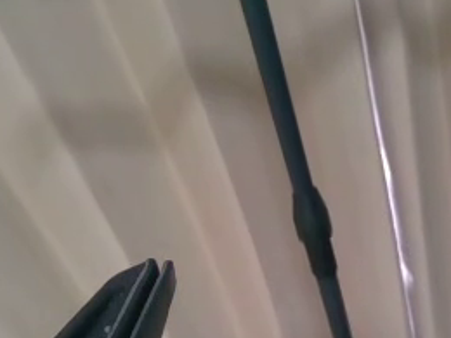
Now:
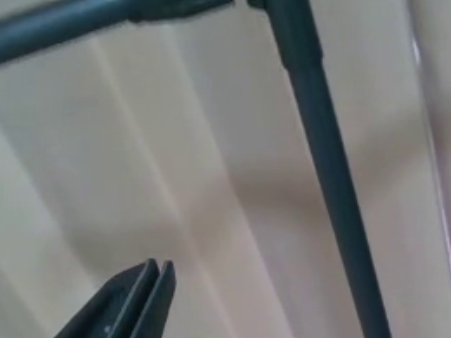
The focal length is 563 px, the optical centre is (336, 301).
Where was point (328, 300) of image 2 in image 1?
[274, 182]
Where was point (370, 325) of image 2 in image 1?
[294, 166]
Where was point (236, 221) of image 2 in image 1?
[193, 102]
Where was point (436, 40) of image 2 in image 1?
out of view
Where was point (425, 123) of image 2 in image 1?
[357, 21]
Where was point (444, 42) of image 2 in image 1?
out of view
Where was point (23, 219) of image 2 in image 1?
[4, 90]
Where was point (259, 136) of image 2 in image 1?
[212, 24]
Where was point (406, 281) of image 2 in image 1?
[342, 167]
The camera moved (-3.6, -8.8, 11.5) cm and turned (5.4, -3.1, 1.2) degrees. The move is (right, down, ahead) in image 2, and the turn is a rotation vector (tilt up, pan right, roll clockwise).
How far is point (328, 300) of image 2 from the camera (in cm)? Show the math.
In image 1: (274, 182)
Lens distortion: small
With the camera's turn undone = (274, 182) rotated by (-5.4, 3.1, -1.2) degrees = (304, 238)
Disparity in y = 238 − 300 = -62 px
Pixels from centre = 238 − 301 = -63 px
Depth = (focal length × move down − pixels from centre × move ahead) ÷ disparity = (563 × (-8.8) − (-63) × 11.5) ÷ (-62) = (-4954.4 − (-724.5)) ÷ (-62) = -4229.9 ÷ (-62) = 68.2 cm
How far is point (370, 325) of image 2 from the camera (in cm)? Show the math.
In image 1: (294, 166)
Lens distortion: small
With the camera's turn undone = (294, 166) rotated by (-5.4, 3.1, -1.2) degrees = (323, 222)
Disparity in y = 222 − 325 = -103 px
Pixels from centre = 222 − 301 = -79 px
Depth = (focal length × move down − pixels from centre × move ahead) ÷ disparity = (563 × (-8.8) − (-79) × 11.5) ÷ (-103) = (-4954.4 − (-908.5)) ÷ (-103) = -4045.9 ÷ (-103) = 39.3 cm
